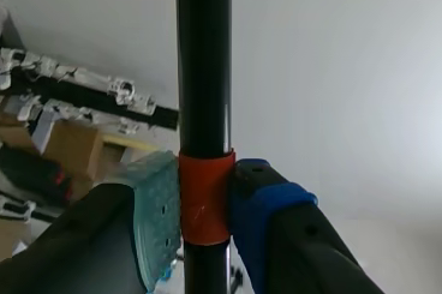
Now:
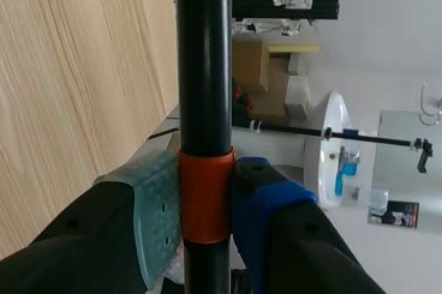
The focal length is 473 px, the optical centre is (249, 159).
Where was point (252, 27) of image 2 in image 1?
[90, 116]
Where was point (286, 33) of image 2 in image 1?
[123, 130]
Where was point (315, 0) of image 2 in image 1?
[157, 108]
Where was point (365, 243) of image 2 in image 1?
out of view
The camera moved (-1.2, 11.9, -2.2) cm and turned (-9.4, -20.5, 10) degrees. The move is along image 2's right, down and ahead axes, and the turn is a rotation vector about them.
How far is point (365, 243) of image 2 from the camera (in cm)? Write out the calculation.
In image 1: out of view, so can't triangulate
Depth ≈ 234.0 cm
